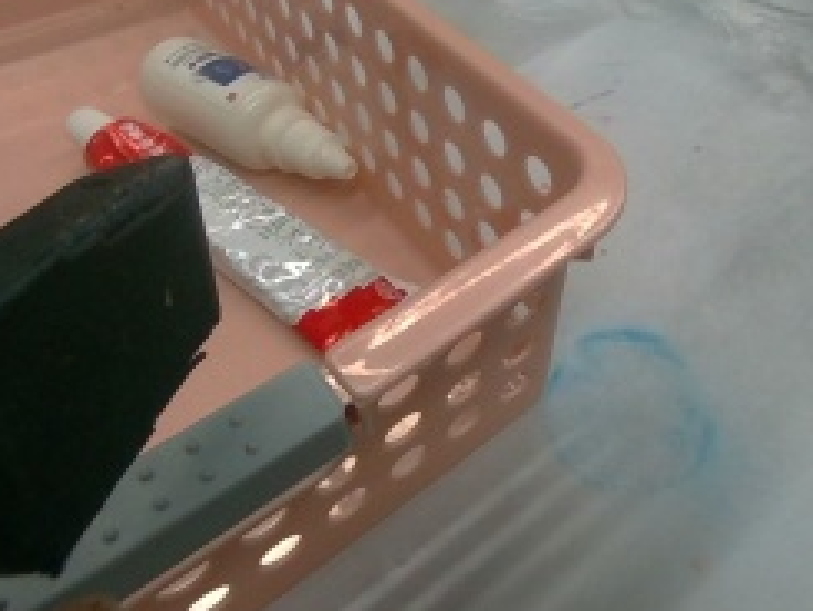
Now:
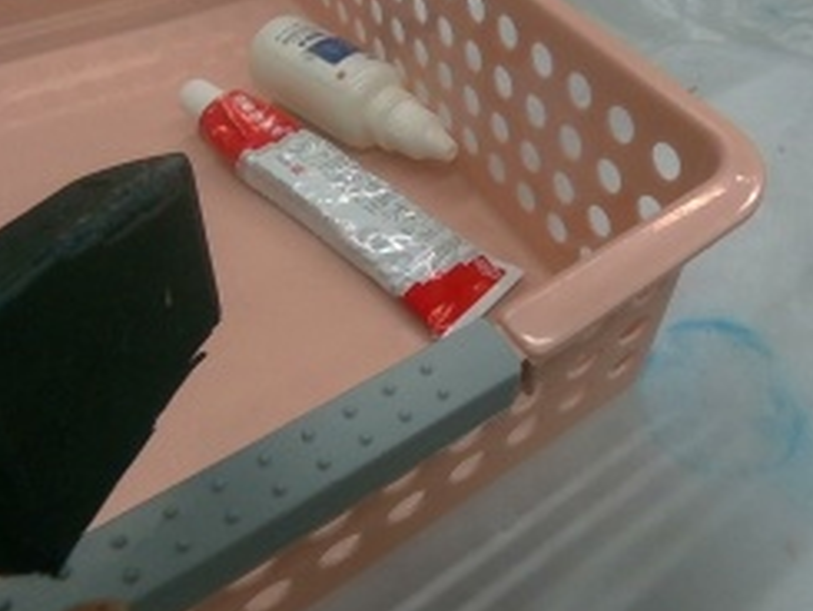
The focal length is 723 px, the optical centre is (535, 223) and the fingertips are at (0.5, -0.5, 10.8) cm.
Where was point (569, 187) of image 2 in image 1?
[458, 203]
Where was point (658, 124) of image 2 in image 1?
[527, 137]
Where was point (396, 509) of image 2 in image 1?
[272, 554]
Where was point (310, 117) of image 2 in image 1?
[206, 142]
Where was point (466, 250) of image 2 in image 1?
[364, 273]
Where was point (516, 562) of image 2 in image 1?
[410, 599]
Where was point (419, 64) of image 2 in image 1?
[314, 82]
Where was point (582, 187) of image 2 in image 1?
[469, 203]
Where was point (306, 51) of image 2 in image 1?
[196, 73]
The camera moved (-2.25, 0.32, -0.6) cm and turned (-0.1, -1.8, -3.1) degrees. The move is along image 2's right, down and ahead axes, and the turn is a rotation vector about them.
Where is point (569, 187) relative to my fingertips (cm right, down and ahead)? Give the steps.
In image 1: (458, 203)
Lens distortion: small
With the camera's turn undone = (458, 203) rotated by (0.1, 1.8, 3.1) degrees = (482, 198)
Disparity in x = 482 − 569 = -87 px
Pixels from centre = 482 − 535 = -53 px
Depth = (focal length × move right − pixels from centre × move ahead) ÷ disparity = (723 × (-2.25) − (-53) × (-0.6)) ÷ (-87) = (-1626.75 − 31.8) ÷ (-87) = -1658.55 ÷ (-87) = 19.1 cm
Right of the camera = (x − centre x) × depth ÷ focal length = (569 − 535) × 19.1 ÷ 723 = 0.9 cm
Down from the camera = (y − centre y) × depth ÷ focal length = (187 − 223) × 19.1 ÷ 723 = -1.0 cm
Offset = (right, down, depth) − fingertips = (0.9, -1.0, 19.1) − (0.5, -0.5, 10.8) = (0.4, -0.5, 8.3) cm
Between the fingers? no
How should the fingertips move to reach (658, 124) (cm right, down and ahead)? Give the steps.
In image 1: (527, 137)
Lens distortion: small
With the camera's turn undone = (527, 137) rotated by (0.1, 1.8, 3.1) degrees = (554, 136)
Disparity in x = 554 − 658 = -104 px
Pixels from centre = 554 − 535 = 19 px
Depth = (focal length × move right − pixels from centre × move ahead) ÷ disparity = (723 × (-2.25) − 19 × (-0.6)) ÷ (-104) = (-1626.75 − (-11.4)) ÷ (-104) = -1615.35 ÷ (-104) = 15.5 cm
Right of the camera = (x − centre x) × depth ÷ focal length = (658 − 535) × 15.5 ÷ 723 = 2.6 cm
Down from the camera = (y − centre y) × depth ÷ focal length = (124 − 223) × 15.5 ÷ 723 = -2.1 cm
Offset = (right, down, depth) − fingertips = (2.6, -2.1, 15.5) − (0.5, -0.5, 10.8) = (2.1, -1.6, 4.7) cm
Between the fingers? no
